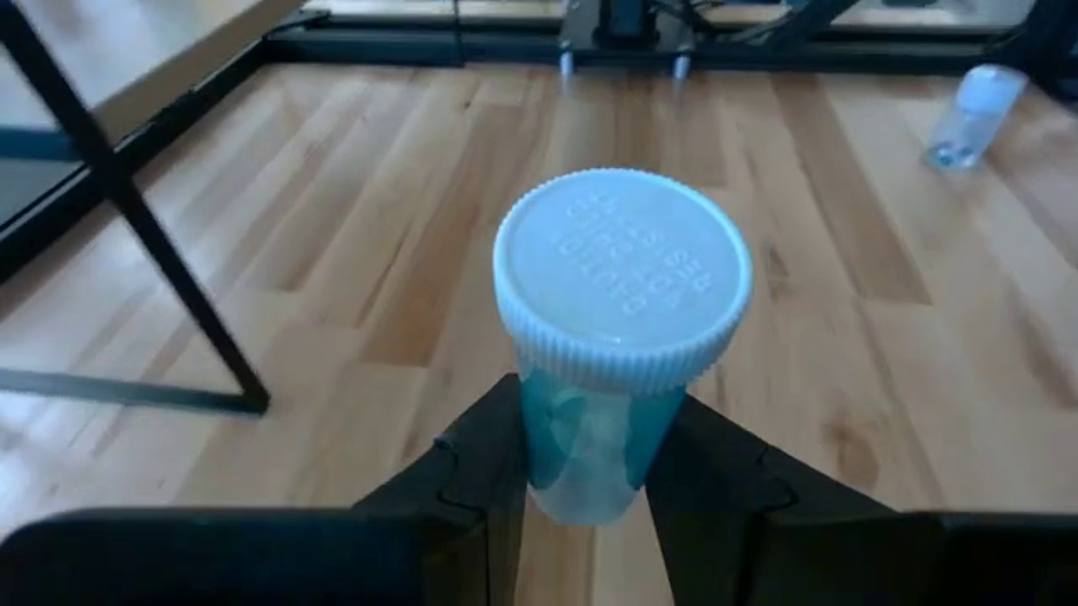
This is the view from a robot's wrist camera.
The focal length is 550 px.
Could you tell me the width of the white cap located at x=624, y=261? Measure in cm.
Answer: I'd say 2.8cm.
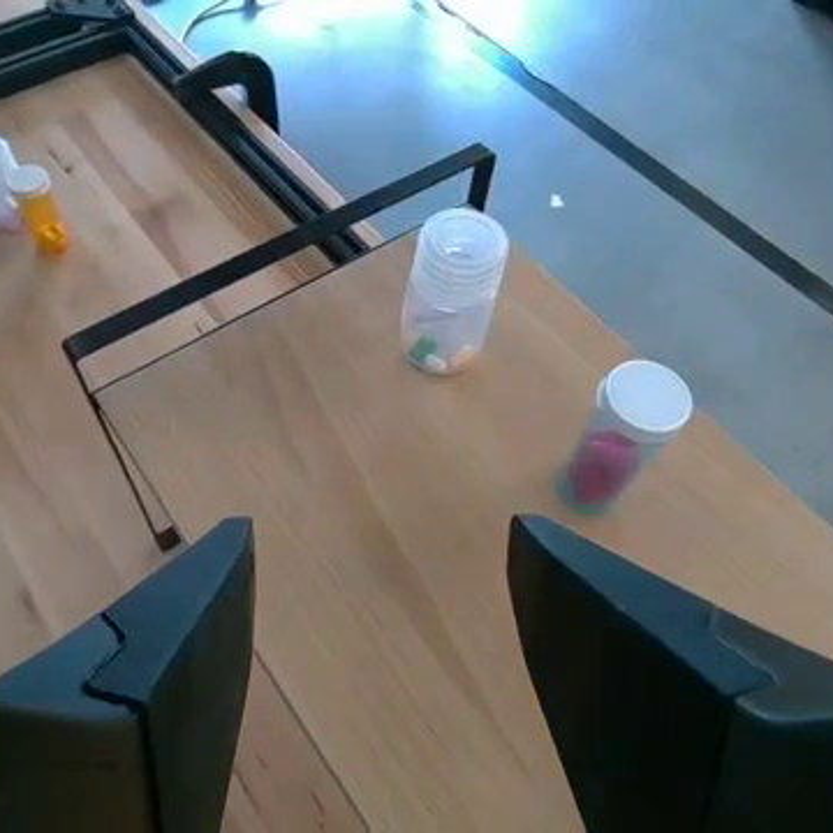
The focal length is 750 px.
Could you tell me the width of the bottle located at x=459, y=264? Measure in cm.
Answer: I'd say 3.2cm.
